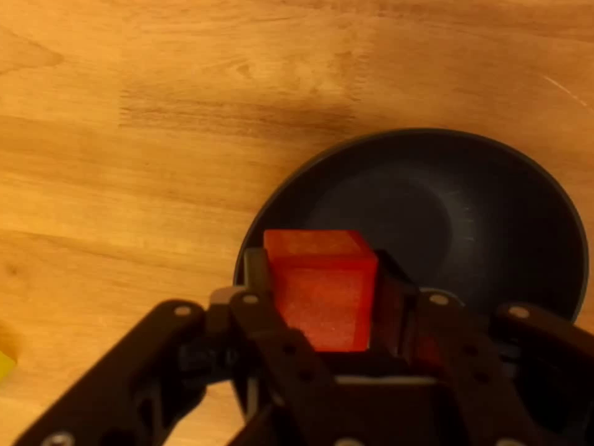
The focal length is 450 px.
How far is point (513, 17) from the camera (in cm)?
23.2
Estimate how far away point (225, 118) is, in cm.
26.5
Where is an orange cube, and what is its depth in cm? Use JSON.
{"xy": [321, 309], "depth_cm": 15.4}
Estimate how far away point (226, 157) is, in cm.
27.5
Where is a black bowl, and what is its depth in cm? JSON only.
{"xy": [516, 204], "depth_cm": 23.0}
